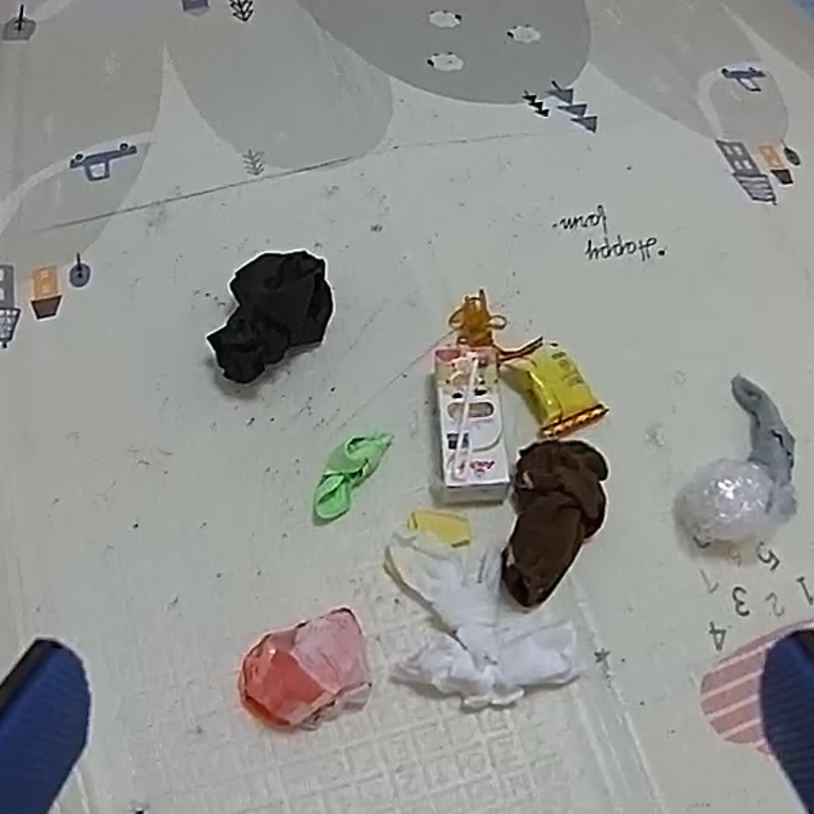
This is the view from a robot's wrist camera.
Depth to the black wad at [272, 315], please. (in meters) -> about 0.641 meters
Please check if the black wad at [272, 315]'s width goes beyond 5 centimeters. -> yes
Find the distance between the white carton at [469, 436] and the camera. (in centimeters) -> about 62.8 centimeters
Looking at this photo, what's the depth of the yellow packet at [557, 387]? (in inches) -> about 26.7 inches
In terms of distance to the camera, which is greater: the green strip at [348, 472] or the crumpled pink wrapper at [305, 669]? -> the green strip
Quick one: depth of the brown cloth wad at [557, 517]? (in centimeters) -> about 58.7 centimeters
